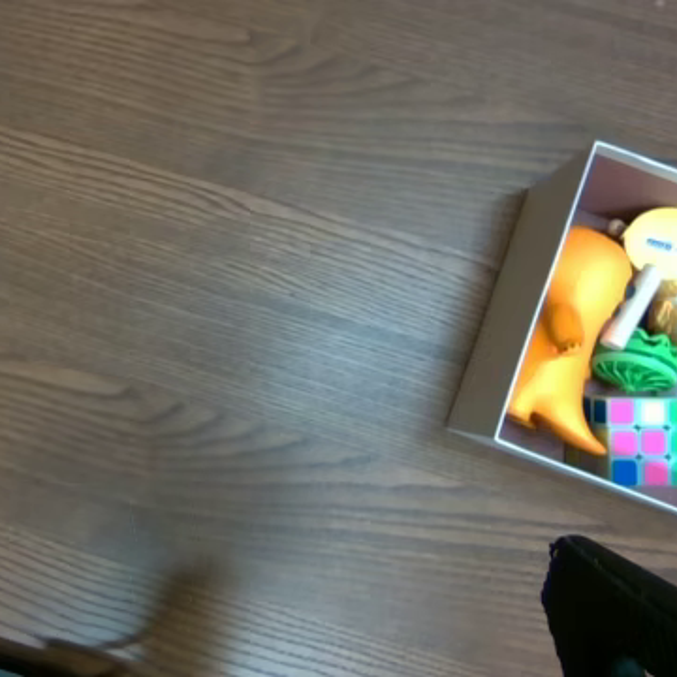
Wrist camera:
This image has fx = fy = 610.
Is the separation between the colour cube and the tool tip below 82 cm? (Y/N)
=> Y
